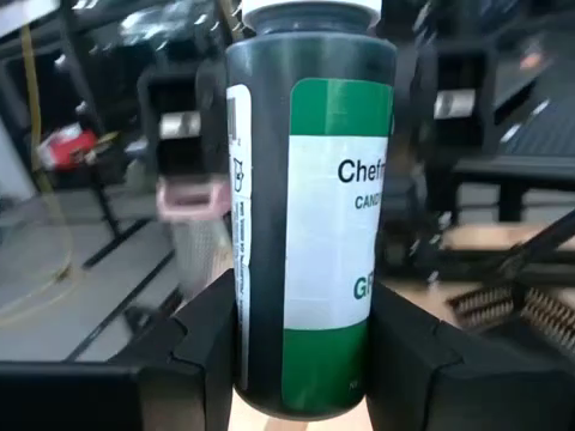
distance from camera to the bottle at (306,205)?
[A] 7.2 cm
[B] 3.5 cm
A
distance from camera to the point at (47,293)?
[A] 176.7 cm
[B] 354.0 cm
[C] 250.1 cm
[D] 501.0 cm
C
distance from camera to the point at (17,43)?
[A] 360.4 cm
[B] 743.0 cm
A
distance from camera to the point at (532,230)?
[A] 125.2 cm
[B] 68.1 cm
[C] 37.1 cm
B
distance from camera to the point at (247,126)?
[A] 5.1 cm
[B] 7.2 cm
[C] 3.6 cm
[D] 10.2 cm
B
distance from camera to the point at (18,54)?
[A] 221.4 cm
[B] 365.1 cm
B
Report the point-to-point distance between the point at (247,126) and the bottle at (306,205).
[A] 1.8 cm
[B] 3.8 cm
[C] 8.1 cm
A
